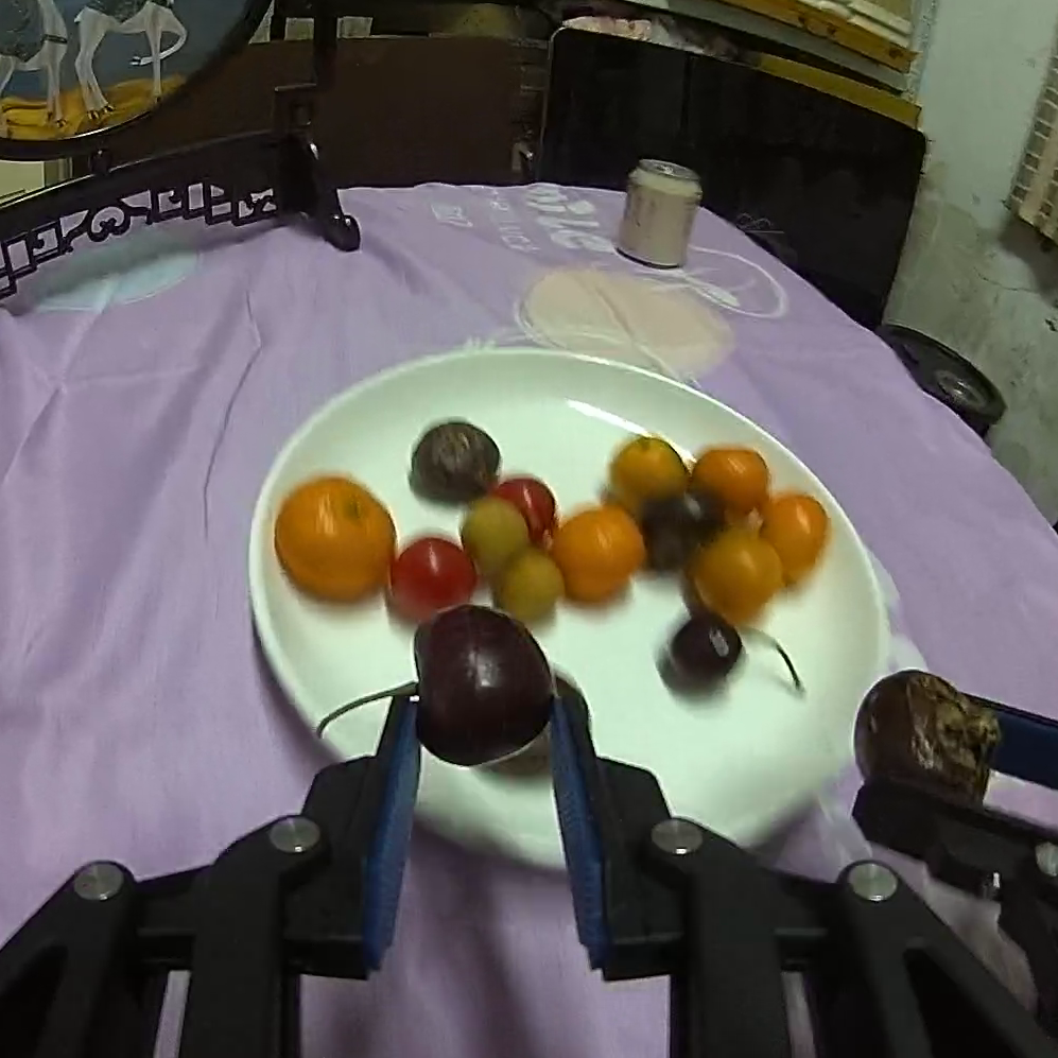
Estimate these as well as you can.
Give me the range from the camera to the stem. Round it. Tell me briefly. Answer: It's roughly 24 centimetres from the lens.
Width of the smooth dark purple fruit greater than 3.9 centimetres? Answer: No
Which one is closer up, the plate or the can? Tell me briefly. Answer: The plate, by the look of it.
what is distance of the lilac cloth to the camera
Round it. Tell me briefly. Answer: That's 23 centimetres.
